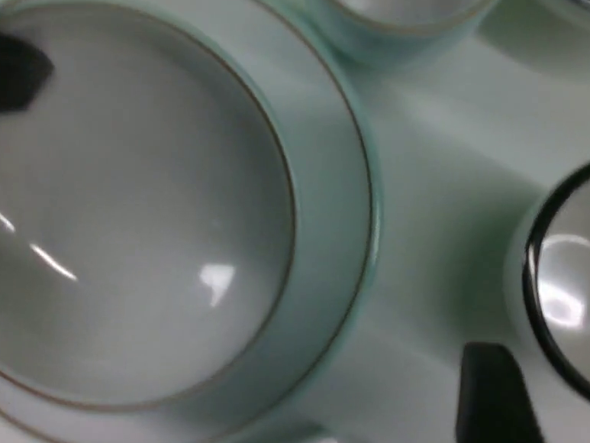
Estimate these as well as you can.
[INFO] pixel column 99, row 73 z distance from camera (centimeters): 27.0
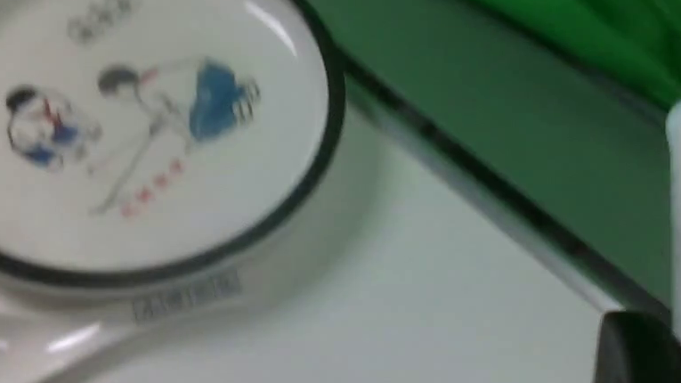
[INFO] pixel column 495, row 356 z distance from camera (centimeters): 32.1
